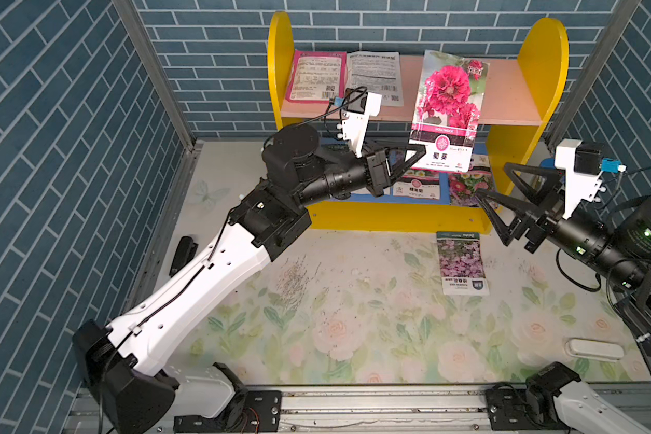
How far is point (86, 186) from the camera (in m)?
0.800
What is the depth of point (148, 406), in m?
0.418
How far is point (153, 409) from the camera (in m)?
0.429
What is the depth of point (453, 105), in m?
0.576
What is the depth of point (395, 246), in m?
0.991
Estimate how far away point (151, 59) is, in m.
1.014
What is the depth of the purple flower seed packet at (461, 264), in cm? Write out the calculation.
Edge pixels: (439, 266), (483, 261)
True size: about 11.0 cm
Size in the image = sqrt((483 - 439)^2 + (266 - 261)^2) = 44 px
Focal length: about 380 px
Depth = focal length * true size / size in the image = 380 * 11.0 / 44 = 95.0 cm
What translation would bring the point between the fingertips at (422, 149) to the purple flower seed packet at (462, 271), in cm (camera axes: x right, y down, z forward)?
16.2, 27.8, 36.7
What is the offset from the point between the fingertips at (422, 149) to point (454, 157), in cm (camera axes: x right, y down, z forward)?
5.4, 1.2, 2.1
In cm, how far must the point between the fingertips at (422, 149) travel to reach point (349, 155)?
11.5
